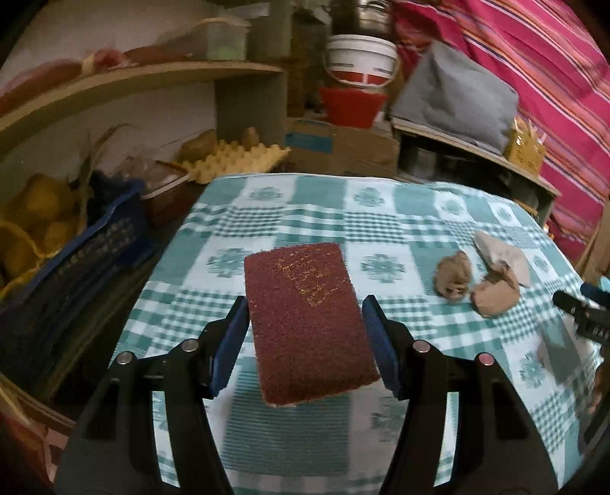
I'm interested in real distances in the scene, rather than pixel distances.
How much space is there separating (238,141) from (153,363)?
0.795m

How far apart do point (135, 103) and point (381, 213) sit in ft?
2.002

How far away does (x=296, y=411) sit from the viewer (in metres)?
0.125

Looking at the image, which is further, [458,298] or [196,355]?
[458,298]

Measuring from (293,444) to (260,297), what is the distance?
3.95 inches

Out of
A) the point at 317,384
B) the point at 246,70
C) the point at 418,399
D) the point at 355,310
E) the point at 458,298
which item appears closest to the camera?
the point at 418,399

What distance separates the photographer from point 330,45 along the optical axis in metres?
0.693

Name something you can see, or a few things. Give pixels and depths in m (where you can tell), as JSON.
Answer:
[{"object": "red bowl", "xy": [353, 105], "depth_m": 0.636}, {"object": "dark blue crate", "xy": [76, 259]}, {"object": "brown paper ball", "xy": [496, 295], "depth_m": 0.172}, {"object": "white bucket", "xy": [360, 57], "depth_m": 0.671}, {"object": "beige paper bag", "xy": [503, 255], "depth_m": 0.215}, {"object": "egg tray", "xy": [236, 160], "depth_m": 0.596}]

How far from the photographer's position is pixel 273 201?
0.330 meters

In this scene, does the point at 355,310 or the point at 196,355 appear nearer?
the point at 196,355

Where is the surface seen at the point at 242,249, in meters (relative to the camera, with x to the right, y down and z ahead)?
(-0.067, 0.008, 0.249)

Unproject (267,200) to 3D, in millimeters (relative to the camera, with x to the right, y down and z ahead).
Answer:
(-54, -61, 334)

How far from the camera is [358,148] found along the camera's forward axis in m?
0.646

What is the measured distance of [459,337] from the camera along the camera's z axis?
0.548ft

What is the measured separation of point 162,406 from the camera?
112 millimetres

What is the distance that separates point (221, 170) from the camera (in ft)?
1.766

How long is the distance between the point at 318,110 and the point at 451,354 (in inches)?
40.76

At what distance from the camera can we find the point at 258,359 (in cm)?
9.4
